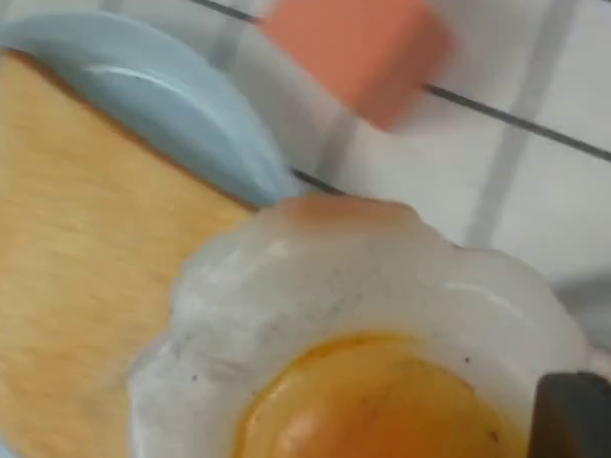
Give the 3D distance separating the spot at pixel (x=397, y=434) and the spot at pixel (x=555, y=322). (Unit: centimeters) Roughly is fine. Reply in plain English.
The spot at pixel (x=397, y=434) and the spot at pixel (x=555, y=322) sit about 3 cm from each other.
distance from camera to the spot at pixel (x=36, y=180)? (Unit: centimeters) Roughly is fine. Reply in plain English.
The camera is separated from the spot at pixel (x=36, y=180) by 30 cm.
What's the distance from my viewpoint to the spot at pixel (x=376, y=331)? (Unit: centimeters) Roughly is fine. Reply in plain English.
The spot at pixel (x=376, y=331) lies at roughly 13 cm from the camera.
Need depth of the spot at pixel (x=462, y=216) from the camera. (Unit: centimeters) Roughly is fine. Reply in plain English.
From the viewpoint of this photo, the spot at pixel (x=462, y=216) is 27 cm away.
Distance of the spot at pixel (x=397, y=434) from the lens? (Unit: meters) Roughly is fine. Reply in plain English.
In camera coordinates, the spot at pixel (x=397, y=434) has a depth of 0.12 m.
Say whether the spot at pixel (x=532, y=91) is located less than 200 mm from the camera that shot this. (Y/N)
N.
